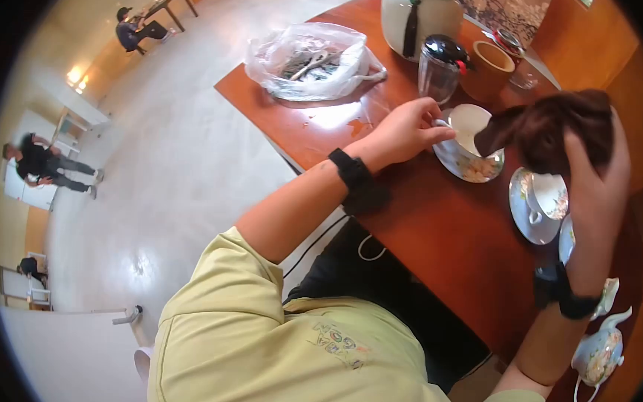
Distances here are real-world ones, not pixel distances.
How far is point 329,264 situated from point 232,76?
1.756ft

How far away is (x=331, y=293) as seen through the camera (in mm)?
460

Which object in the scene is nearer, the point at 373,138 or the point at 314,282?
the point at 373,138

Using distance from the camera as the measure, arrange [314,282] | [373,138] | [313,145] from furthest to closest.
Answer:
[314,282] → [313,145] → [373,138]

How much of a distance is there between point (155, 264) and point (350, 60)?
1613mm

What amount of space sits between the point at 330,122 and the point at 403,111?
157mm

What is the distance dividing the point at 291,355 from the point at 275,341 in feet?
0.07

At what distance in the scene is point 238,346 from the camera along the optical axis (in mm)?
156

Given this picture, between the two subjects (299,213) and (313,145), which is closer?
(299,213)

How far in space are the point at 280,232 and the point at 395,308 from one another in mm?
288

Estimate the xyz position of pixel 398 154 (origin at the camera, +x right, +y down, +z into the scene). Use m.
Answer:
(0.102, -0.064, 0.289)

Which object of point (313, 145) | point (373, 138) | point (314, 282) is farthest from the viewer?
point (314, 282)

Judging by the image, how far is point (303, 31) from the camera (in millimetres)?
407

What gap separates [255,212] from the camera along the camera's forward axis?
0.31m

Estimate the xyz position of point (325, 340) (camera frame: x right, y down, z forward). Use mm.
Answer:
(3, 158, 225)

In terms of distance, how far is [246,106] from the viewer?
0.47 m

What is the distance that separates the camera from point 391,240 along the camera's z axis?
326mm

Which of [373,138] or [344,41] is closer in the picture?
[373,138]

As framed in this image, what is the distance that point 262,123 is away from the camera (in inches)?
17.38

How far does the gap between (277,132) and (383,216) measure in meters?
0.25

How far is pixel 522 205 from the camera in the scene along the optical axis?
0.28 meters

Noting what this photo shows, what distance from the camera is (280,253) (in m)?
0.34

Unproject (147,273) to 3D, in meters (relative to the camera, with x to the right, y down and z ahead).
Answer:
(-1.218, 0.473, 1.176)
